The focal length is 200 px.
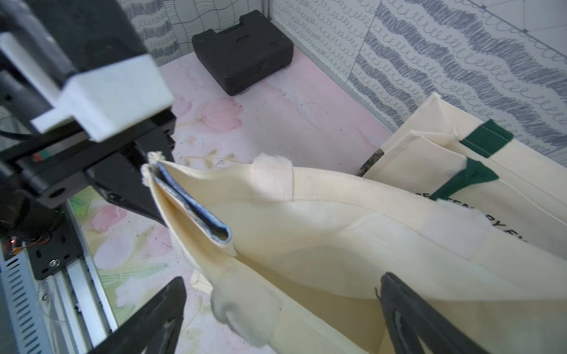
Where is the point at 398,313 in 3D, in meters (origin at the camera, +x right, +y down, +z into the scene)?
(0.049, 0.055, 0.082)

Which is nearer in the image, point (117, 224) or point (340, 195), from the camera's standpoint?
point (340, 195)

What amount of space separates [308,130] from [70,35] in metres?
0.483

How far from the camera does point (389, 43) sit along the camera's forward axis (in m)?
0.459

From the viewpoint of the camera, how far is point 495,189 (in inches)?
9.00

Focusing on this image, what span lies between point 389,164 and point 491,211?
0.424 feet

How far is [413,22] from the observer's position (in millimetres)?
402

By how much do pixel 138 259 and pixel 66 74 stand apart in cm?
41.8

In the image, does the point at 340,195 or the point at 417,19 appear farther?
the point at 417,19

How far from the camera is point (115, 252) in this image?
383 millimetres

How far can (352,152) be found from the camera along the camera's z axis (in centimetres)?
50.4

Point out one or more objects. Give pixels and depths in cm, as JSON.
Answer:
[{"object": "ribbed white fastener strip", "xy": [273, 180], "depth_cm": 17.5}]

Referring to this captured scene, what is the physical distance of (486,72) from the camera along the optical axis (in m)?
0.356

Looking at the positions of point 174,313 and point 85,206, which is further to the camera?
point 85,206

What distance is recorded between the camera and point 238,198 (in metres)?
0.172

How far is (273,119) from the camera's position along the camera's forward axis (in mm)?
528

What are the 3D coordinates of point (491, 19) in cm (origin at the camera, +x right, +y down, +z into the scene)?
(34.2, -23.1, 32.0)

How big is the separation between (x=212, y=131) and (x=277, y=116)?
173 mm
